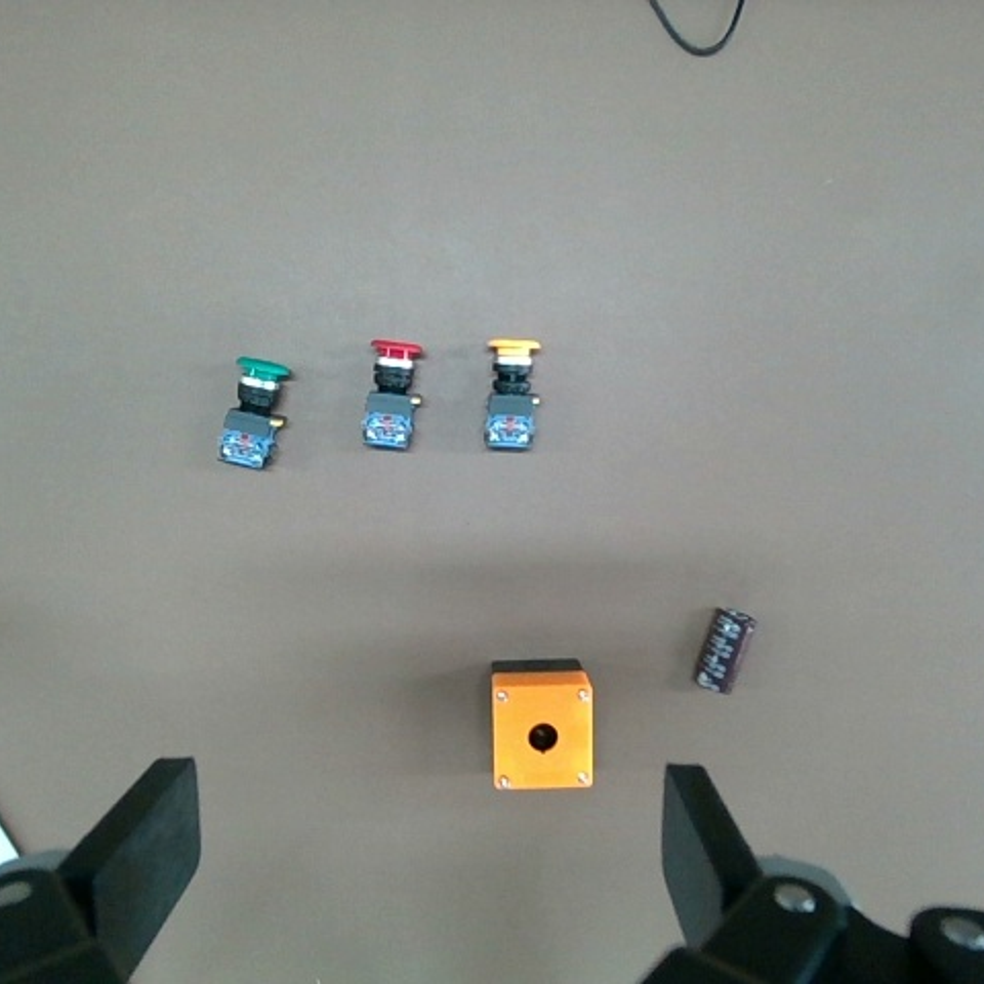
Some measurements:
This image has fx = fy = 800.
tool tip to the orange box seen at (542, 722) along axis = 40 cm
TCP lateral offset to the orange box = 5 cm right
